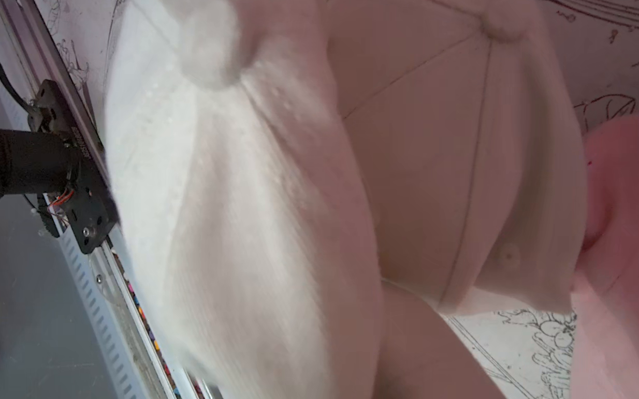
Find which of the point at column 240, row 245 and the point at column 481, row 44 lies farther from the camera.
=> The point at column 481, row 44
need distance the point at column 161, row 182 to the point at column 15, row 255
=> 0.590 m
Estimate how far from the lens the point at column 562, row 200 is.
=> 0.106 m
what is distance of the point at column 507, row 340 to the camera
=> 0.193 m
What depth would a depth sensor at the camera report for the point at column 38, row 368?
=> 0.481 m
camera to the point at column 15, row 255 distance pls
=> 0.504 m
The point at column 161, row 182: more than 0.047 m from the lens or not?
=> Yes
